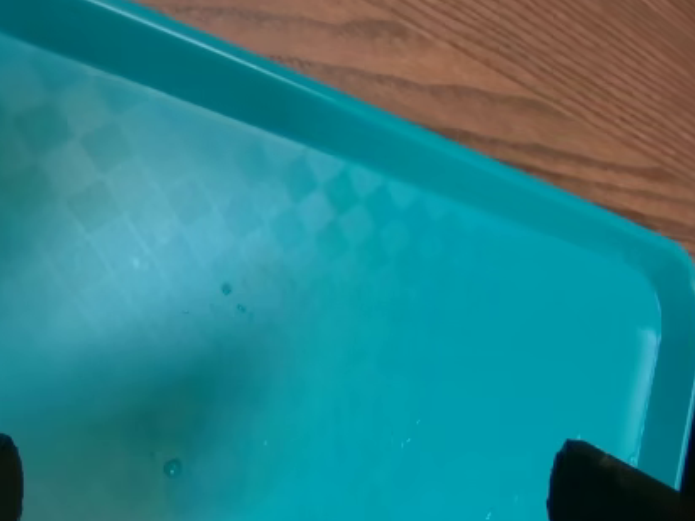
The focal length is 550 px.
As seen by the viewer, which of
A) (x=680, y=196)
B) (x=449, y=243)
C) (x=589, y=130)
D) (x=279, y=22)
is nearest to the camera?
(x=279, y=22)

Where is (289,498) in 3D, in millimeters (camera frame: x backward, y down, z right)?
(-190, 84, -21)

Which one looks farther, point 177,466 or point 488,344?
point 488,344

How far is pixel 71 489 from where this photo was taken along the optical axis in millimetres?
150

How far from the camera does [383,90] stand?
0.210 m

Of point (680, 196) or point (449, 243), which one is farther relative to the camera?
point (680, 196)

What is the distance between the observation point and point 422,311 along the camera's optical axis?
0.220m

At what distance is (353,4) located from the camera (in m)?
0.202

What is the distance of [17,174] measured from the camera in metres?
0.141

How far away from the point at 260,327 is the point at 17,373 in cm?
7.4

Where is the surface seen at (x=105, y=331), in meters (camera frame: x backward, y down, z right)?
(-0.155, 0.021, -0.072)

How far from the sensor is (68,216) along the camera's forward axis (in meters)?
0.148

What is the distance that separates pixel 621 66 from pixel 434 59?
0.121 meters

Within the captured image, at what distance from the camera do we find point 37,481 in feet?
0.477

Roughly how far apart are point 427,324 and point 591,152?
0.417 ft

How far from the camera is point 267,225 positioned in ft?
0.599

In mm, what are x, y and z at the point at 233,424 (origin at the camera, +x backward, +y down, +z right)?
(-178, 54, -38)

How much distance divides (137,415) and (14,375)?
37 mm

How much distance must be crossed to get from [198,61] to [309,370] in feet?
0.353

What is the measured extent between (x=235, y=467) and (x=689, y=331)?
248 mm

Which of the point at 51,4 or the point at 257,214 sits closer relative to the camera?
the point at 51,4

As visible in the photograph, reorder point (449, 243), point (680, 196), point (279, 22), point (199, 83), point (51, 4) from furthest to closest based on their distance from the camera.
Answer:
1. point (680, 196)
2. point (449, 243)
3. point (279, 22)
4. point (199, 83)
5. point (51, 4)

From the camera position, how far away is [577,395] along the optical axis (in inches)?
10.80
